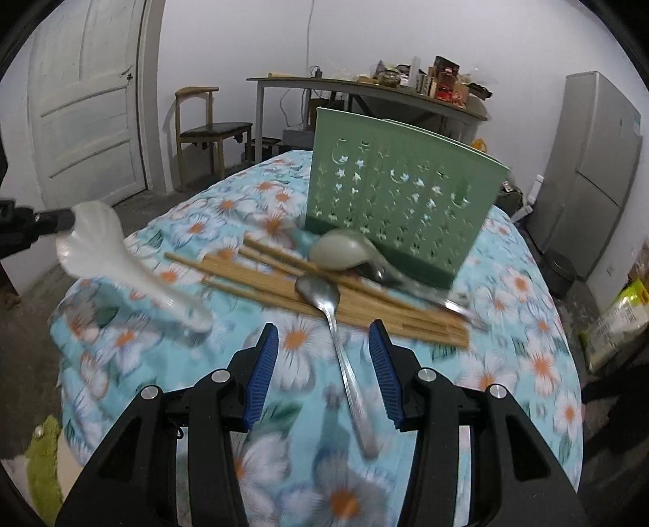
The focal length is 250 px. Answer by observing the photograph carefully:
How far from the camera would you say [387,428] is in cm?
13.0

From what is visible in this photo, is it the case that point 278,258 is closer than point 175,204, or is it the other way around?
point 278,258

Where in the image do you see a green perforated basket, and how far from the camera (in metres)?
(400,202), 0.217 metres

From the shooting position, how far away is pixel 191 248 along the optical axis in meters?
0.23

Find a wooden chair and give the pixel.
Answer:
(211,129)

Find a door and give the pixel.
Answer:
(86, 113)

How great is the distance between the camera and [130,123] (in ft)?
3.54

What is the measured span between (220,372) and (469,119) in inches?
44.18

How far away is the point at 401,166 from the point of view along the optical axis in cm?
19.7

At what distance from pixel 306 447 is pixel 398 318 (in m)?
0.12

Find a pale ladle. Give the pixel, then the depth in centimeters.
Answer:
(340, 251), 22.4 centimeters

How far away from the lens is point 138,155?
1.27 meters

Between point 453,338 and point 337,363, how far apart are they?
10.4 cm

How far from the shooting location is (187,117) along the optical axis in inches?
49.31

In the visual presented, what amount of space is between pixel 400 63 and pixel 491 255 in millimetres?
2255

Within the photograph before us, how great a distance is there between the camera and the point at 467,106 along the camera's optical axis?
60.10 inches

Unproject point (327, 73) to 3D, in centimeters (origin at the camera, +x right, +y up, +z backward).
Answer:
(4.4, 150.8, -150.9)

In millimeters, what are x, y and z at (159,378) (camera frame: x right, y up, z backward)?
(-111, -76, -132)

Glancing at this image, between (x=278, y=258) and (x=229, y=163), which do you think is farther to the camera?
(x=229, y=163)

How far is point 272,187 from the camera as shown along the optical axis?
13.32 inches

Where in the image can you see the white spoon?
[110,259]

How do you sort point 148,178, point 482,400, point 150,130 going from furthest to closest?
1. point 148,178
2. point 150,130
3. point 482,400

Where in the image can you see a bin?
(561, 271)
